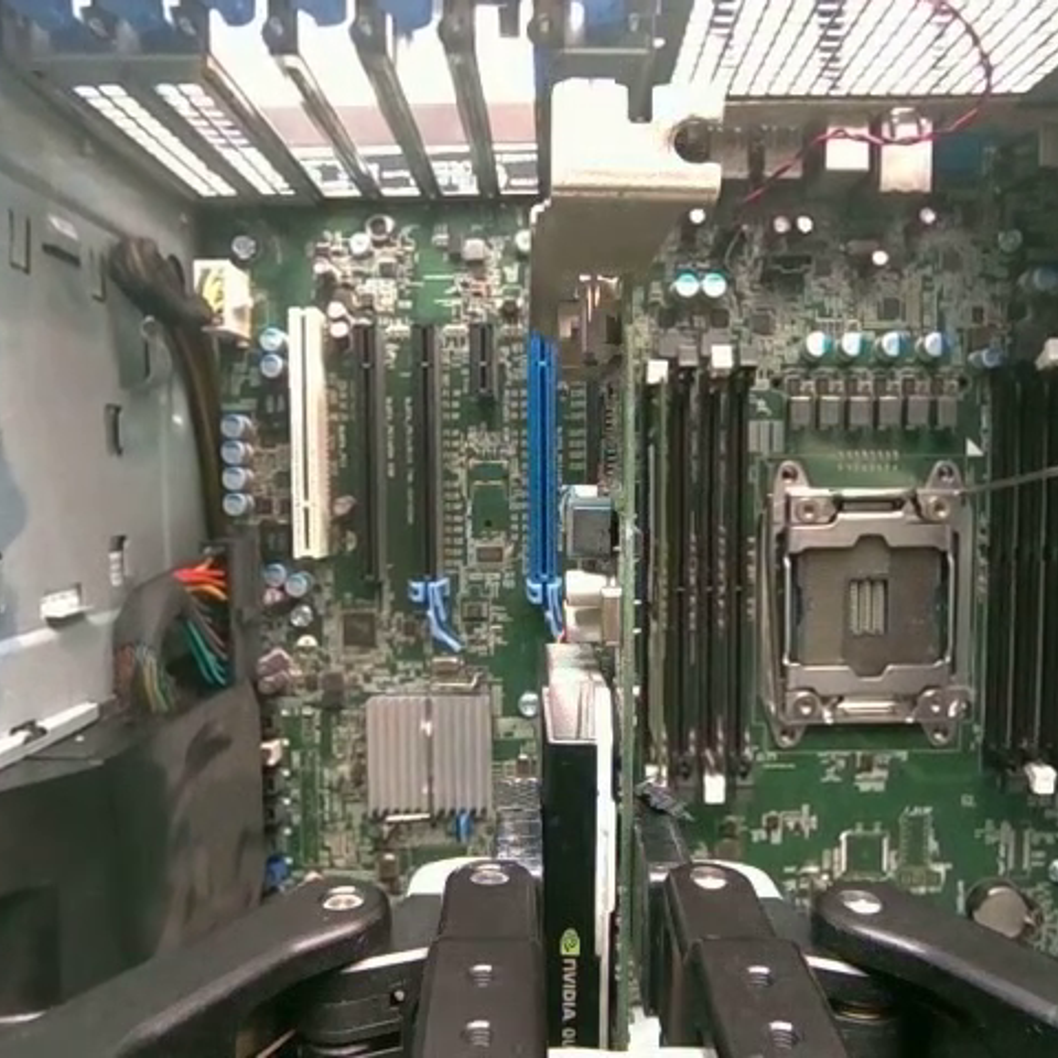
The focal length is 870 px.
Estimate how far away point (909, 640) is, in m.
0.31
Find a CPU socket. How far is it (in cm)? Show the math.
Pixel: (865, 605)
Edge pixels: (865, 490), (865, 724)
Size in the image = 724 - 490 = 234 px
Actual size ≈ 8.3 cm
Distance from the camera = focal length * actual size / size in the image = 870 * 8.3 / 234 = 30.9 cm
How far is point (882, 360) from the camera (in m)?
0.31
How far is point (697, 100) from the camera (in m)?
0.11
